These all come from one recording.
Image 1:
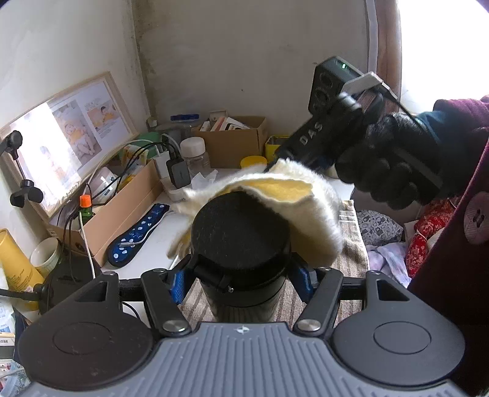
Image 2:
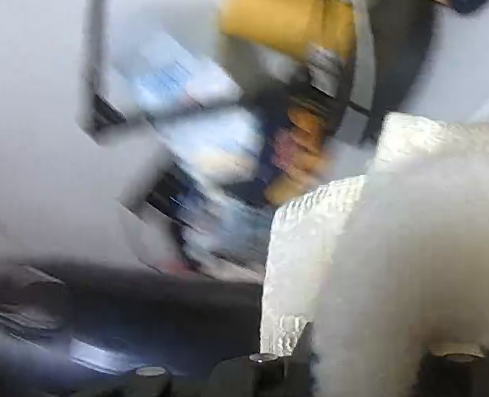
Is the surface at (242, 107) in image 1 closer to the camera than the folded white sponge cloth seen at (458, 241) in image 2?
no
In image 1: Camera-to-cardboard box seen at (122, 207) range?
17.2 in
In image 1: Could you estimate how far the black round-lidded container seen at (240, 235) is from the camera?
4.5 in
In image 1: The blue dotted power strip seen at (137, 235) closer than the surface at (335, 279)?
no
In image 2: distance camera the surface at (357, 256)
4.4 in
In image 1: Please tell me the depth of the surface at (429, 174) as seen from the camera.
6.7 in
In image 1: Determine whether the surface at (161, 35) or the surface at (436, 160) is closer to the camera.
the surface at (436, 160)
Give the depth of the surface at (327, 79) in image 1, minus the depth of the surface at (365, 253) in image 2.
3.3 in
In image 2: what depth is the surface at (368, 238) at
4.5 in
